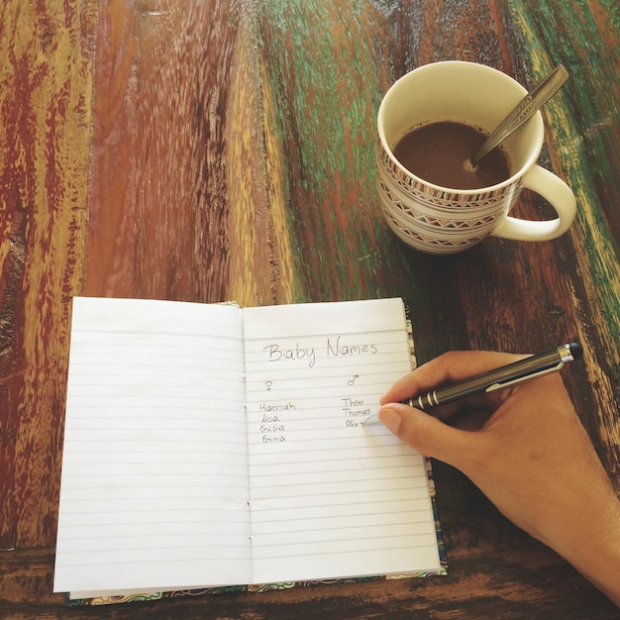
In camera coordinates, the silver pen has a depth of 18.8 in.
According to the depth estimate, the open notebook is 19.9 in from the camera.
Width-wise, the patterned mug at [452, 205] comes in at 3.8 in.
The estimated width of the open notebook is 7.5 in.
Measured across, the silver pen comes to 0.4 in.
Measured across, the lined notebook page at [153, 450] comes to 3.8 in.
